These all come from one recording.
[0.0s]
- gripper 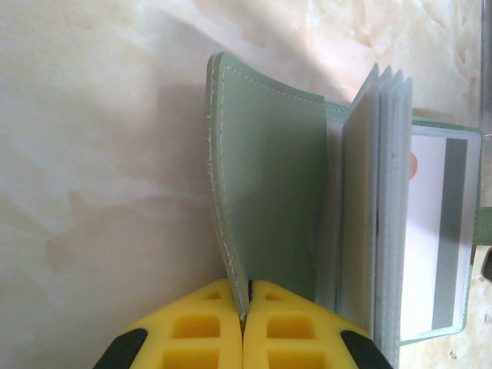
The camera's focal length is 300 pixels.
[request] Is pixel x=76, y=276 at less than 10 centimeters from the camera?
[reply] yes
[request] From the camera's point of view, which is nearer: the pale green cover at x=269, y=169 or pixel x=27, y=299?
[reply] pixel x=27, y=299
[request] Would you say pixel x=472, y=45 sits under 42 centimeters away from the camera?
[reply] yes
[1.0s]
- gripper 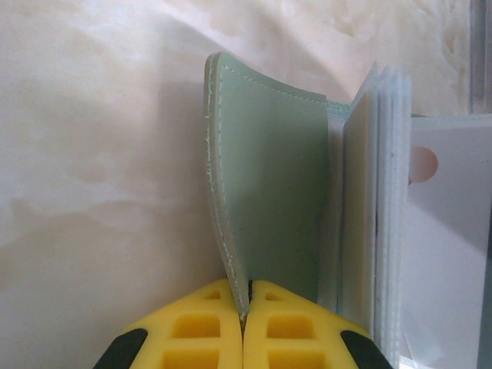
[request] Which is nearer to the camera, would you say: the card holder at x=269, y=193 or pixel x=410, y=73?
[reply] the card holder at x=269, y=193
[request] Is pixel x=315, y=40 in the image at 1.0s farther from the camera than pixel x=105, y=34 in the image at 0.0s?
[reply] yes
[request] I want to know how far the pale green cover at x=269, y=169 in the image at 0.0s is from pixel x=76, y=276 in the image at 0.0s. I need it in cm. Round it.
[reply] 6 centimeters
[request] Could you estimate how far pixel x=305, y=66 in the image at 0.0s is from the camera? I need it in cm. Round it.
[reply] 11 centimeters
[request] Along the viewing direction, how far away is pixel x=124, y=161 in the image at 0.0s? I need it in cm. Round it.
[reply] 8 centimeters
